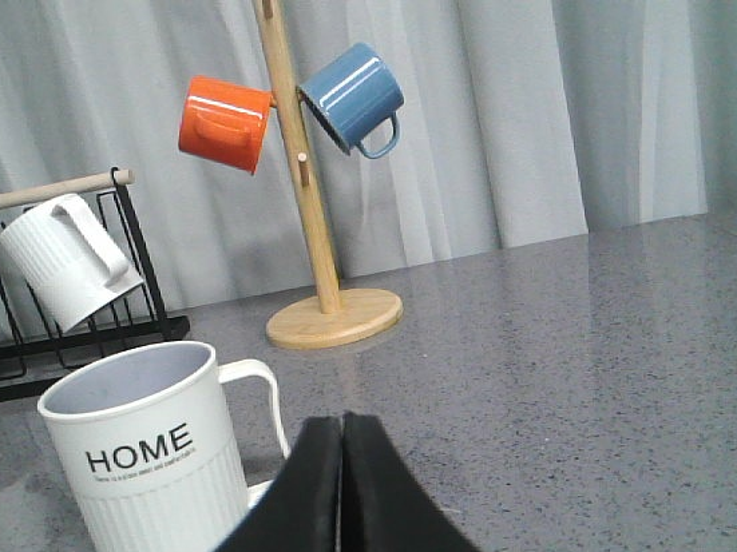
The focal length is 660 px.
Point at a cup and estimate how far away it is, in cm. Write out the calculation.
Location: (356, 92)
Opposite edges: (327, 130), (395, 81)
Span in pixels = √((395 - 327)² + (130 - 81)²) = 84 px
Real span ≈ 7.3 cm
Distance from the camera = focal length × real span / span in pixels = 660 × 7.3 / 84 = 57.4 cm
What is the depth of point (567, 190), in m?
0.735
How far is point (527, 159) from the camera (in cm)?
72.5
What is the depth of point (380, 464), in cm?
9.3
